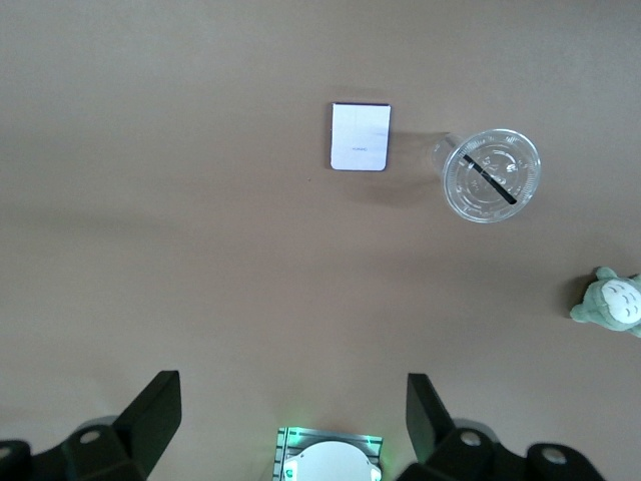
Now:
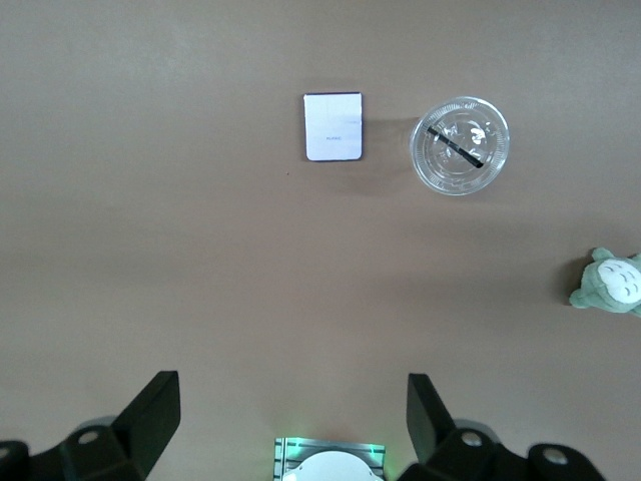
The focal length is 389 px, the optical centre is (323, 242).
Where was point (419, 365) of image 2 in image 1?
[419, 365]
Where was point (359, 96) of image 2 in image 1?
[388, 109]
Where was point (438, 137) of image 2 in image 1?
[472, 165]
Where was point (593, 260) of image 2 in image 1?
[597, 278]
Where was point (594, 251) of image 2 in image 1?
[598, 269]
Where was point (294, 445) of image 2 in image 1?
[295, 434]
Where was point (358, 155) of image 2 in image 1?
[381, 167]
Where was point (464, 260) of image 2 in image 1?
[474, 271]
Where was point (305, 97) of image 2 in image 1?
[334, 106]
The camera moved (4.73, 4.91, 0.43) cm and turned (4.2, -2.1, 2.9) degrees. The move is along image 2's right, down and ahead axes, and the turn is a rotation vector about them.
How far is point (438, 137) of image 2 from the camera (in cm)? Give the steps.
In image 1: (472, 165)
Lens distortion: small
With the camera's turn undone = (472, 165) rotated by (-4.2, 2.1, -2.9) degrees = (483, 186)
Disparity in y = 186 - 137 = 49 px
Pixels from centre = 186 - 242 = -56 px
Depth = (focal length * move down - pixels from centre * move ahead) / disparity = (389 * 4.91 - (-56) * 0.43) / 49 = (1909.99 - (-24.08)) / 49 = 1934.07 / 49 = 39.5 cm
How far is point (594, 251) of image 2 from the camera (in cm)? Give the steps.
In image 1: (598, 269)
Lens distortion: small
With the camera's turn undone = (598, 269) rotated by (-4.2, 2.1, -2.9) degrees = (624, 284)
Disparity in y = 284 - 251 = 33 px
Pixels from centre = 284 - 242 = 42 px
Depth = (focal length * move down - pixels from centre * move ahead) / disparity = (389 * 4.91 - 42 * 0.43) / 33 = (1909.99 - 18.06) / 33 = 1891.93 / 33 = 57.3 cm
